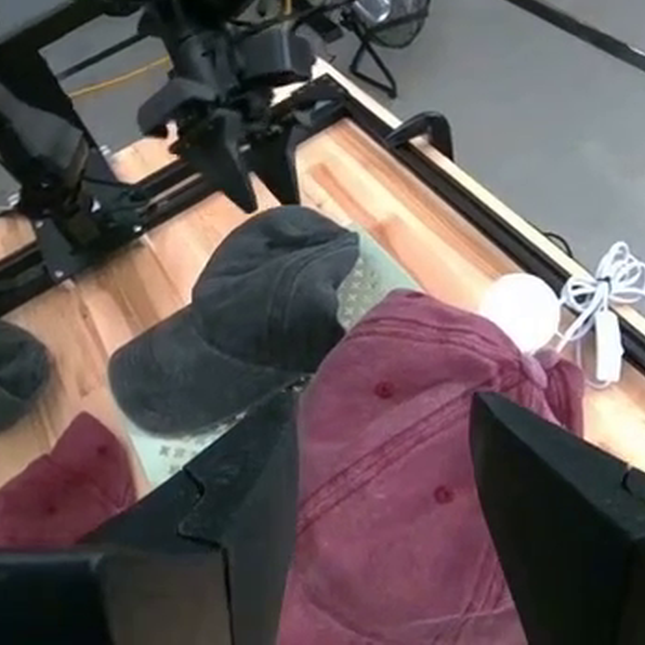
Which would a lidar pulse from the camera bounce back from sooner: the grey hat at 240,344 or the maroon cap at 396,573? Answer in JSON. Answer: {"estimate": "the maroon cap"}
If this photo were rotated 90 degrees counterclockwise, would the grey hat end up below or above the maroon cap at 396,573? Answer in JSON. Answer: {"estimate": "below"}
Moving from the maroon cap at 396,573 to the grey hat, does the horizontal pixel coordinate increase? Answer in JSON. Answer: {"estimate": "no"}
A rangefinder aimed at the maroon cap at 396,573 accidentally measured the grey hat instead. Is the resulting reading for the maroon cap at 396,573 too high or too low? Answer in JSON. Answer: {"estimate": "too high"}
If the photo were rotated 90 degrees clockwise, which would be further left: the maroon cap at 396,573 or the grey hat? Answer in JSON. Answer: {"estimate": "the maroon cap"}
